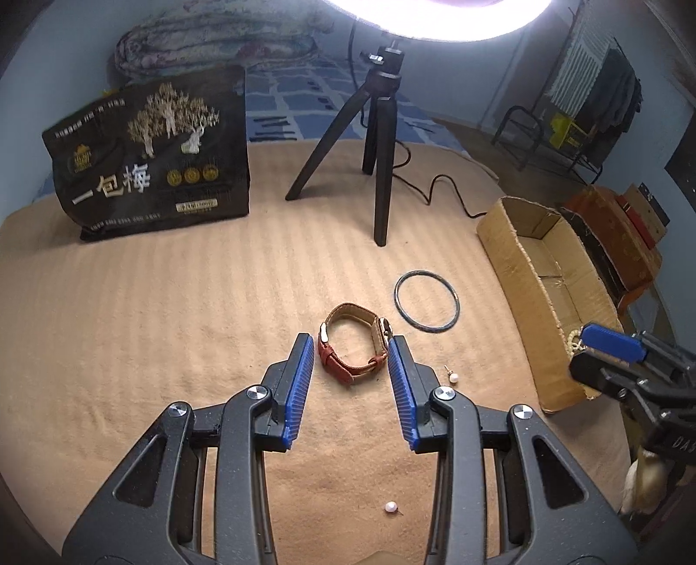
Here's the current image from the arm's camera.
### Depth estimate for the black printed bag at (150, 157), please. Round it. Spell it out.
Nineteen centimetres.

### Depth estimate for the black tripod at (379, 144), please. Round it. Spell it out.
Twenty-four centimetres.

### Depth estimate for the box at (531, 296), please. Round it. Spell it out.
Twenty-three centimetres.

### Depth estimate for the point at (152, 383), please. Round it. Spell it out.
Sixteen centimetres.

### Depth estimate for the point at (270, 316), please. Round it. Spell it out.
Twenty-two centimetres.

